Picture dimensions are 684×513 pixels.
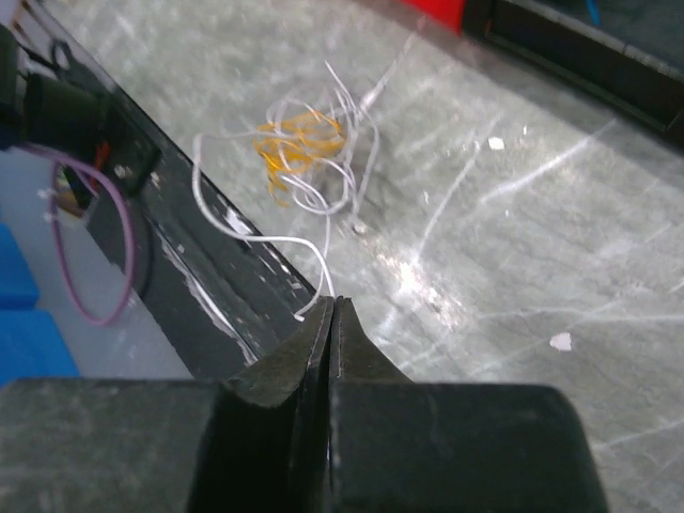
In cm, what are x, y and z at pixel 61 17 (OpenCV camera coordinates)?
(-33.8, -27.8, 48.7)

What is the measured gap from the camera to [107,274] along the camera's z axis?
386 mm

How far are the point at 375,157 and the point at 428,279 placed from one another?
82 millimetres

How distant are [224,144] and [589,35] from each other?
25.3 centimetres

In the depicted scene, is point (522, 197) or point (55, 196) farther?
point (55, 196)

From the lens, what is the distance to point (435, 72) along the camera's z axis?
245 mm

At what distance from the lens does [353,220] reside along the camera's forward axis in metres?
0.264

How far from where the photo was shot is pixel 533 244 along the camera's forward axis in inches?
8.26

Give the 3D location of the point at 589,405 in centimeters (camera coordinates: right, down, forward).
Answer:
(11.0, 7.0, 19.2)

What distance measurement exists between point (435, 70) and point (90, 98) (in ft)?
1.072

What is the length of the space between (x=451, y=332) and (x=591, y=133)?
4.77 inches

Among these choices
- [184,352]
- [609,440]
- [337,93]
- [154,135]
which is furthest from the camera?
[154,135]

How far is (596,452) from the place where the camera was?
18.8 centimetres

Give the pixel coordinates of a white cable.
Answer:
(273, 236)

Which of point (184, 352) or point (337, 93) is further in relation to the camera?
point (184, 352)

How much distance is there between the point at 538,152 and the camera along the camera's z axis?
0.212m

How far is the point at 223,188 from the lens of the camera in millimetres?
325

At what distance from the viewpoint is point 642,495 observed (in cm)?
17.9
